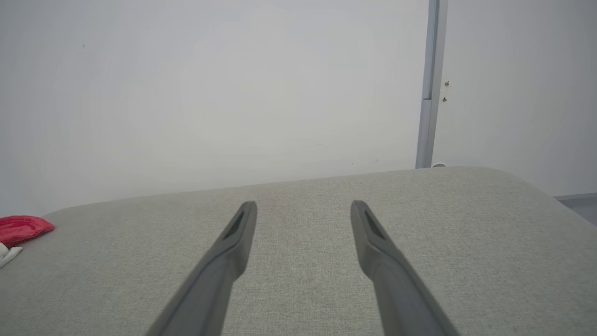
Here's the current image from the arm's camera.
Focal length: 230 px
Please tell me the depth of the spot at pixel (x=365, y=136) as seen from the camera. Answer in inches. Approx. 22.9 in.
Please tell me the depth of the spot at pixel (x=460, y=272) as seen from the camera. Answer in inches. Approx. 8.9 in.
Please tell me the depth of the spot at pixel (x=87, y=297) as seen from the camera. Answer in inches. Approx. 10.8 in.
